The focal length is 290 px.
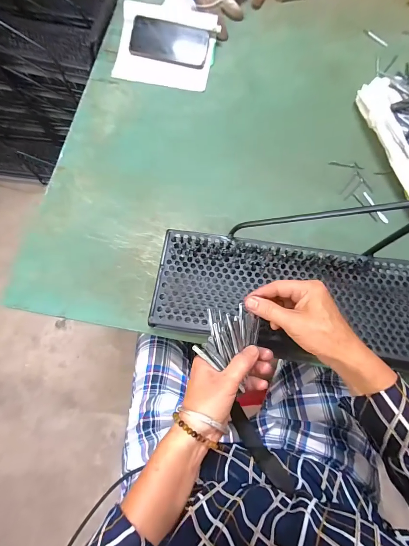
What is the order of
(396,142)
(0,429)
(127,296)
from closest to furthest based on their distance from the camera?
(127,296) < (396,142) < (0,429)

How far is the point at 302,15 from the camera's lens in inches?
26.46

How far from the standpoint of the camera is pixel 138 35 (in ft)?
2.008

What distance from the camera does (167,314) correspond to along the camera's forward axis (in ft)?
1.292

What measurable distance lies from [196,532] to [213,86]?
714mm

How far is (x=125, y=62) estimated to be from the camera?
609mm

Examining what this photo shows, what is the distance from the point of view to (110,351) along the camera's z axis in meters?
1.058

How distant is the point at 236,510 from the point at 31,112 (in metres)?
1.367

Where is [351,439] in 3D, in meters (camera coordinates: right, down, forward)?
(0.228, 0.258, 0.445)

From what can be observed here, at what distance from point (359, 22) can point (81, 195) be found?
749mm

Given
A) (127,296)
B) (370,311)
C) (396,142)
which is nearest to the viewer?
(370,311)

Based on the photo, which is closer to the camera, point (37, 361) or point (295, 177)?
point (295, 177)

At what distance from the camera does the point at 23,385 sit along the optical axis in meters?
1.022

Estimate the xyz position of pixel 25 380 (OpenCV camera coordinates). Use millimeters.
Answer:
(-637, 381, 1016)

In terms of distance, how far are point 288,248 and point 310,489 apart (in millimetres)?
313

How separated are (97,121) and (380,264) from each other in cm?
56.6

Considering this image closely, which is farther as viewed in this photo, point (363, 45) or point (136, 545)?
point (363, 45)

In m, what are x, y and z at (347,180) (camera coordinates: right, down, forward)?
(0.270, -0.175, 0.541)

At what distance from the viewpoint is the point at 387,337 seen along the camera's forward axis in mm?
398

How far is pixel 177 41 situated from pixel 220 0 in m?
0.168

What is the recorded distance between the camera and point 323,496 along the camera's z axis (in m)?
0.357

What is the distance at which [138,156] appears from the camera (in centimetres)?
55.2
